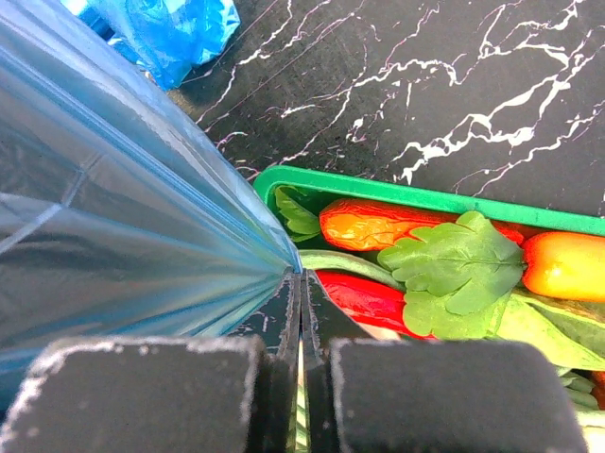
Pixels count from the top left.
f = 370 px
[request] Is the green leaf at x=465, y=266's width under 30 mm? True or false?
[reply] False
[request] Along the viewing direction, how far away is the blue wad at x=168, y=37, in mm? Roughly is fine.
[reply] 232
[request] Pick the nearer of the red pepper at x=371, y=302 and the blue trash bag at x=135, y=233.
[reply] blue trash bag
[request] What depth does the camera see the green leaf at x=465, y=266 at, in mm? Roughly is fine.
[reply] 249
